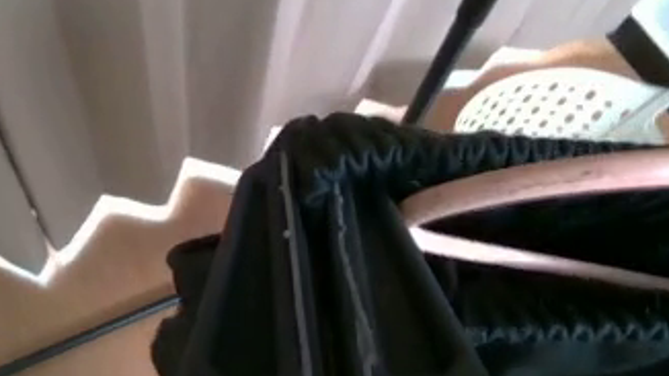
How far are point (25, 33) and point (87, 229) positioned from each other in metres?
0.573

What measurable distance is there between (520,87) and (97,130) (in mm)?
750

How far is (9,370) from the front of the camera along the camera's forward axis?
1.056 m

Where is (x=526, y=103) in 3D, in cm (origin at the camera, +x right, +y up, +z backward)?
(34.7, 15.3, -126.6)

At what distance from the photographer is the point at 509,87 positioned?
1246mm

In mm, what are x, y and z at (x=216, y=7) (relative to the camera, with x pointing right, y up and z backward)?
(-148, 225, -821)

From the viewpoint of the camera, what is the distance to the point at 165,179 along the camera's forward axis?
3.764 feet

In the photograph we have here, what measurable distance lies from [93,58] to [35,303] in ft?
1.808

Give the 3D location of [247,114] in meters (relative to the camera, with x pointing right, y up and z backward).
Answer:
(-0.145, 0.122, -1.091)

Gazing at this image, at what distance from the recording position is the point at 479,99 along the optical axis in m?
1.262

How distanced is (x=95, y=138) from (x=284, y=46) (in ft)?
1.028

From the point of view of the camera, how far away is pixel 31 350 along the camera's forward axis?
1.087m

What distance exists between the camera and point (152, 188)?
116.1 cm

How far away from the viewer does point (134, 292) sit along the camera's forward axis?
1178 millimetres

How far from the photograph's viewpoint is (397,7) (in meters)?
1.035

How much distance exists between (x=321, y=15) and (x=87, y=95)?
1.134ft

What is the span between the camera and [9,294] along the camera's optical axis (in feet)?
3.697
